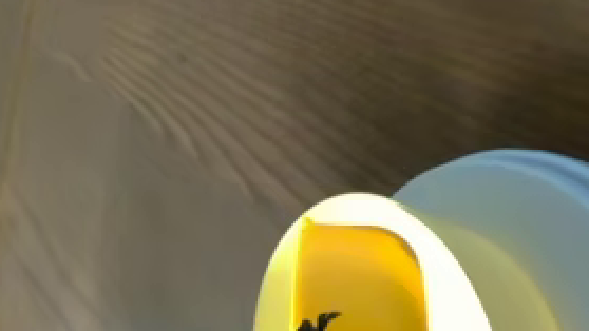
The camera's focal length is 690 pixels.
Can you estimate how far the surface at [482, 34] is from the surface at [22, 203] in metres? Just about 0.683 meters.
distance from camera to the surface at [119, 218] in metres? 0.585 meters from the camera.
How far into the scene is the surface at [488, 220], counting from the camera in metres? 0.235 meters.
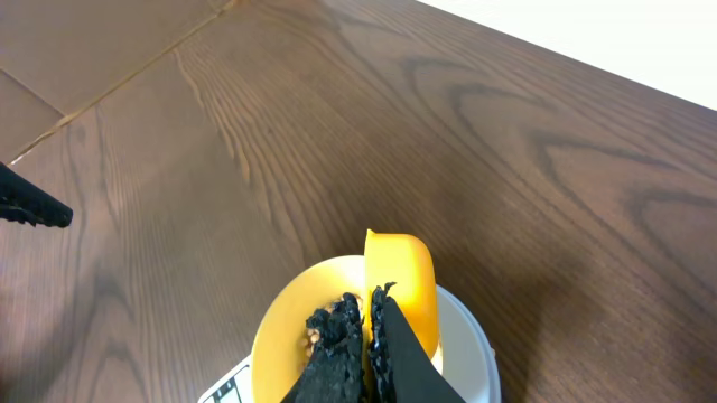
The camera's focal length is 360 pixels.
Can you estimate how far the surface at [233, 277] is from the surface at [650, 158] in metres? Just about 0.387 meters.
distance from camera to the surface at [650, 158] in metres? 0.288 meters from the camera.
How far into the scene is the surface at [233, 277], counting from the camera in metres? 0.372 meters.
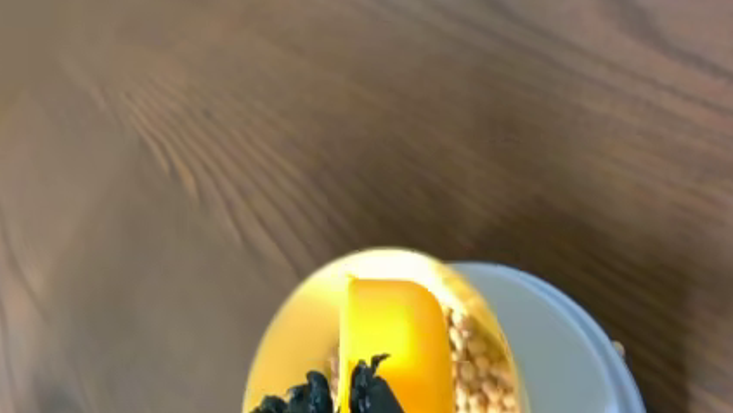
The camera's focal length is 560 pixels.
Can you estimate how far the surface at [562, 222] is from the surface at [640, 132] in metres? Just about 0.056 meters.
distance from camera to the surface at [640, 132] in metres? 0.279 meters from the camera.
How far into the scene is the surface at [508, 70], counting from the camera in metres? 0.334 meters.
